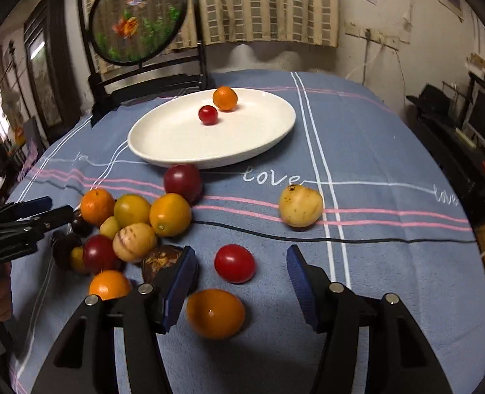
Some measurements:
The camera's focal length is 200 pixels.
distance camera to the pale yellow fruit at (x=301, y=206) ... 16cm
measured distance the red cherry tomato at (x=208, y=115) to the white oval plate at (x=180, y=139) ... 6cm
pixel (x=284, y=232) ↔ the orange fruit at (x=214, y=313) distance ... 9cm
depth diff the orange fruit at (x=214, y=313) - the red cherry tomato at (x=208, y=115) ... -19cm
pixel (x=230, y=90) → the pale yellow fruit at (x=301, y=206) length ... 26cm
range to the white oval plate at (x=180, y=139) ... 28cm
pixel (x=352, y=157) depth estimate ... 22cm
